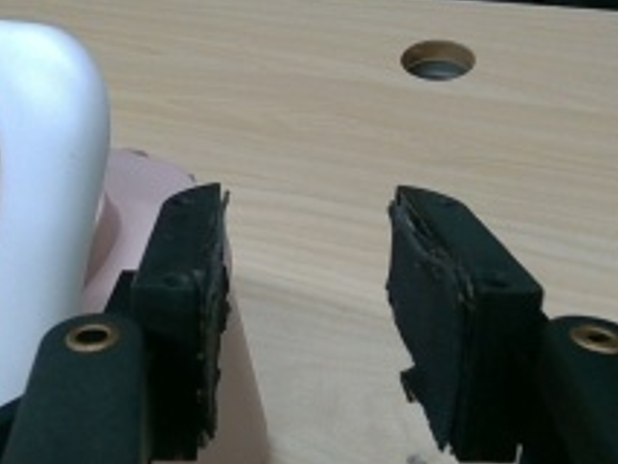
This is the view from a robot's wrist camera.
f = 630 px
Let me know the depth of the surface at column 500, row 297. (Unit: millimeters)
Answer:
75 millimeters
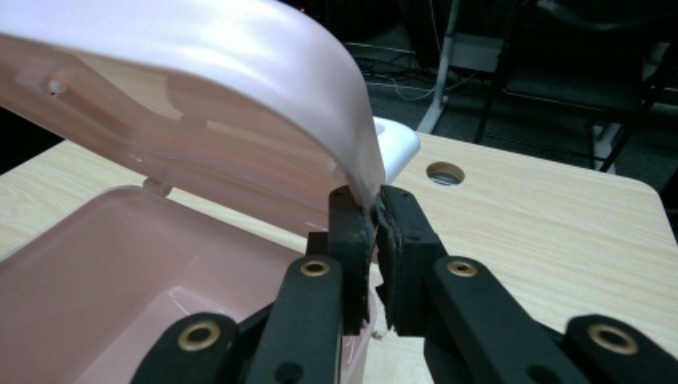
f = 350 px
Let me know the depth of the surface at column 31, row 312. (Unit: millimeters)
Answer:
226 millimeters
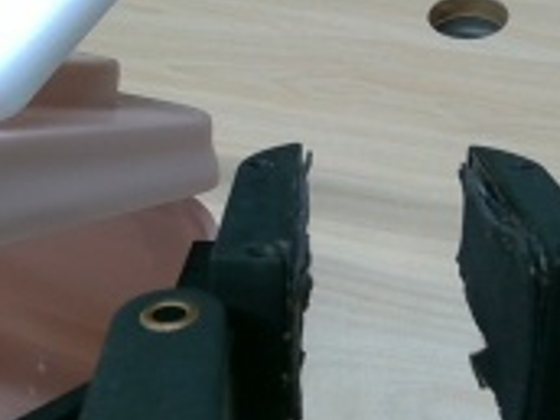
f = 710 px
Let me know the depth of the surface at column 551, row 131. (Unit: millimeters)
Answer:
355 millimeters
